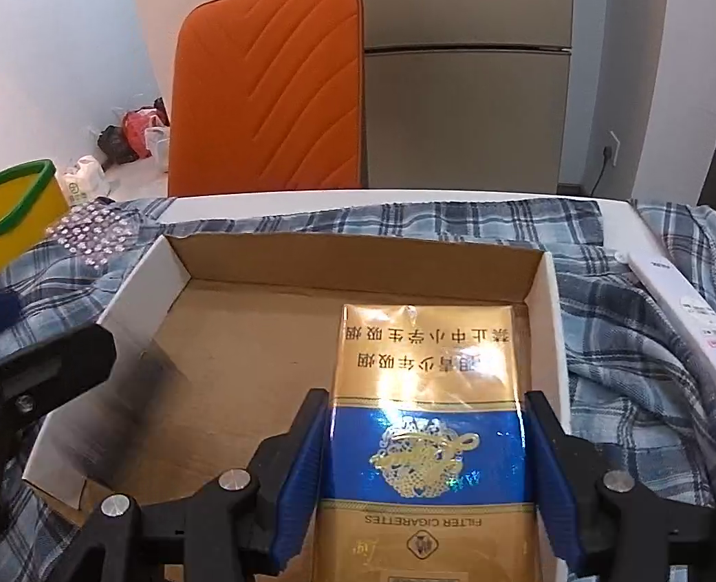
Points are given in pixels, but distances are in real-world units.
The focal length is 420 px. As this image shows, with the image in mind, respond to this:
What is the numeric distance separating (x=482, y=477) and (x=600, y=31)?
1532 millimetres

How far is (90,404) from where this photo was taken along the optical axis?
201 millimetres

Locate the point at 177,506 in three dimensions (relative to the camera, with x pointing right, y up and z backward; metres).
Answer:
(-0.039, -0.044, -0.074)

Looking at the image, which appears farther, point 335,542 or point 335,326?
point 335,326

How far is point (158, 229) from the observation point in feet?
1.13

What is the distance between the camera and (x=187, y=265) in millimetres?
278

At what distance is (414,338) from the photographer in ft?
0.38

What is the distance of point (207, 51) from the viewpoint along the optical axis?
514mm

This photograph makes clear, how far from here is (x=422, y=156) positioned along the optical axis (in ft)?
3.22

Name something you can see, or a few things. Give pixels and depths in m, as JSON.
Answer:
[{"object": "white remote control", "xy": [699, 327], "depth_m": 0.167}, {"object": "orange chair", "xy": [272, 86], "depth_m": 0.490}, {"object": "blue plaid shirt", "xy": [664, 368], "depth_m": 0.164}]

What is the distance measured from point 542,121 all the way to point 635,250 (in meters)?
0.73

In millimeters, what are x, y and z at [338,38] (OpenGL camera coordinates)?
(-31, 281, -413)

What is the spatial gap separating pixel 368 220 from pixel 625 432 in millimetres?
225

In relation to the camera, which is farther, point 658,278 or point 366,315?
point 658,278

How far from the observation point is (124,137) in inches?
98.60

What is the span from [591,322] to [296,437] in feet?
0.61

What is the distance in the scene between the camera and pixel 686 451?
0.468 feet

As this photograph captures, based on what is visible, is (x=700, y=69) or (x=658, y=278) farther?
(x=700, y=69)
